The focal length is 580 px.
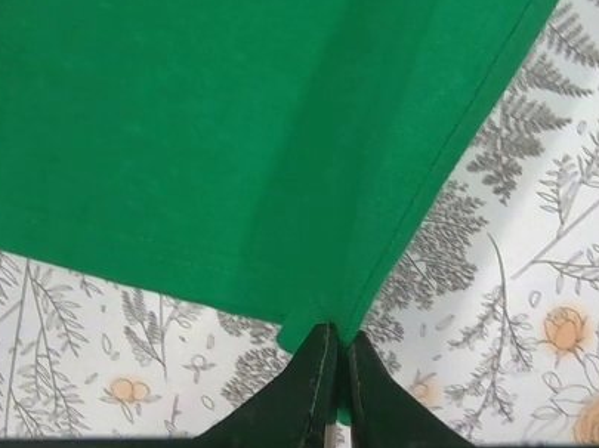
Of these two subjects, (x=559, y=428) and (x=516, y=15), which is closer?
(x=516, y=15)

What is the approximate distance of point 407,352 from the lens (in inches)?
9.60

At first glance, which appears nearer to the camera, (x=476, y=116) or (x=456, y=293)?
(x=476, y=116)

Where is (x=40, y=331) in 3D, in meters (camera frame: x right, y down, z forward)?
(-0.109, 0.046, 0.251)

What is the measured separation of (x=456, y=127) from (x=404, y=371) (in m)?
0.112

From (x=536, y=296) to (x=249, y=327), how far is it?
0.122m

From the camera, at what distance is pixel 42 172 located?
23.4cm

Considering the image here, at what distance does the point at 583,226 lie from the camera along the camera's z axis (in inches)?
8.99

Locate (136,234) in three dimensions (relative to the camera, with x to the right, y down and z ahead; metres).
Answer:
(-0.064, 0.004, 0.237)

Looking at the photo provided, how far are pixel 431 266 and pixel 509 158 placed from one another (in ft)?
0.173

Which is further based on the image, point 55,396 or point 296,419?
point 55,396

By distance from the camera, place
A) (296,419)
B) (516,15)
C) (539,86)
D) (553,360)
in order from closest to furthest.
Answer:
(296,419), (516,15), (539,86), (553,360)

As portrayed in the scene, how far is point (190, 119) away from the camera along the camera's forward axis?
226 millimetres

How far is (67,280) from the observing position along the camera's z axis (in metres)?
0.245

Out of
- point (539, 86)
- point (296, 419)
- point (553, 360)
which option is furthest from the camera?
point (553, 360)

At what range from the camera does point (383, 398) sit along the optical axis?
0.093 m

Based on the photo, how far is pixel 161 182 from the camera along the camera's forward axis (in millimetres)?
232

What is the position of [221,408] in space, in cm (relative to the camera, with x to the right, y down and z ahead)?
(-3.5, 8.2, 25.4)

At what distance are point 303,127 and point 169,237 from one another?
0.227ft

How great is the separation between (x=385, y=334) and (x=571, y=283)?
81 mm

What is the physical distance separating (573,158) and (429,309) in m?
0.083

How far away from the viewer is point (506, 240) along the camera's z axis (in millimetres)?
231

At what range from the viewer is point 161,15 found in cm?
22.0
